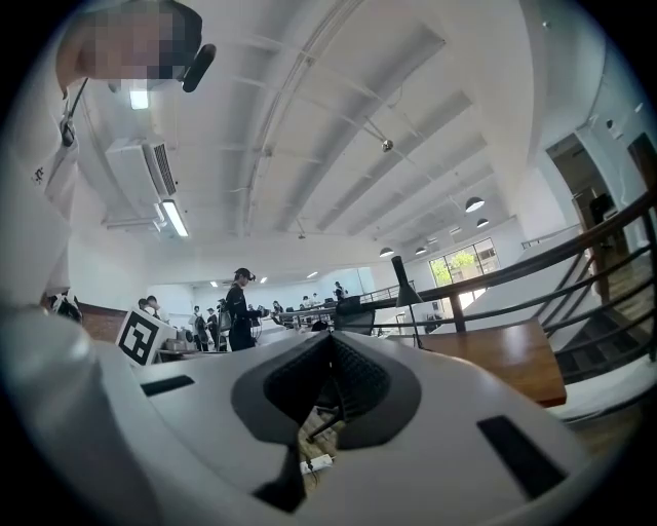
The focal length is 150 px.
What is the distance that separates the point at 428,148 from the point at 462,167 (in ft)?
5.235

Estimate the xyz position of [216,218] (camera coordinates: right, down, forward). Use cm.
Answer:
(-287.5, -104.1, 330.7)

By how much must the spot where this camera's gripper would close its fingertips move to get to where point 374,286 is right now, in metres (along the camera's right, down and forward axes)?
(1.797, 1.034, 6.115)

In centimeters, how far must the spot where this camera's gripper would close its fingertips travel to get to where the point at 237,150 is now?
299.1

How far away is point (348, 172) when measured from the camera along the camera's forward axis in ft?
11.192

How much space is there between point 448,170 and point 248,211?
522.6 centimetres

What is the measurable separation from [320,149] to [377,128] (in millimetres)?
1116

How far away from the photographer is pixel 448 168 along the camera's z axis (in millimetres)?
3280

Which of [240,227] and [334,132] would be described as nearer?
[334,132]

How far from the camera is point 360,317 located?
4.535ft

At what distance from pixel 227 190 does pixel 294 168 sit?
4.728 ft

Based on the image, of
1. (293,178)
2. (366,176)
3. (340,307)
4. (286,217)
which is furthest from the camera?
(286,217)

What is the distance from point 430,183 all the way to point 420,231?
3.151 metres

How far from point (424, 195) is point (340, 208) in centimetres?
294.2

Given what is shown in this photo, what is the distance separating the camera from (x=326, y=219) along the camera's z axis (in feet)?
17.548

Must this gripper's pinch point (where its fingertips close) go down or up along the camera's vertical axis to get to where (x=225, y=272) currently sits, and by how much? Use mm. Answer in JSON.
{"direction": "down", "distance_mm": 330}

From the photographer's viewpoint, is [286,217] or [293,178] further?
[286,217]

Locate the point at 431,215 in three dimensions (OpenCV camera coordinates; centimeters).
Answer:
(432.8, -191.4, 584.9)

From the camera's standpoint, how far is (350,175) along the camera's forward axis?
3.539m

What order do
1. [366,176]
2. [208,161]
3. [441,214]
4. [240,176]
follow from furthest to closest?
[441,214]
[366,176]
[240,176]
[208,161]

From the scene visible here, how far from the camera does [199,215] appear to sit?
2.991m

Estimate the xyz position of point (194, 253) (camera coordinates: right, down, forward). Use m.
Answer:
(-4.053, -0.195, 3.744)

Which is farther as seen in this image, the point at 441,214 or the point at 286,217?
the point at 441,214

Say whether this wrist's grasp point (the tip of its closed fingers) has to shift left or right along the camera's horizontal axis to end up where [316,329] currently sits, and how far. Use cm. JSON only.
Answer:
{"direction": "left", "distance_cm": 16.4}

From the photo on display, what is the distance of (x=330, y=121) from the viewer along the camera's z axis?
6.714 feet

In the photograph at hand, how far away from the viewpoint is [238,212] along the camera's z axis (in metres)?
3.388

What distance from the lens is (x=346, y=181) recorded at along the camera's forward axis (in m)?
3.723
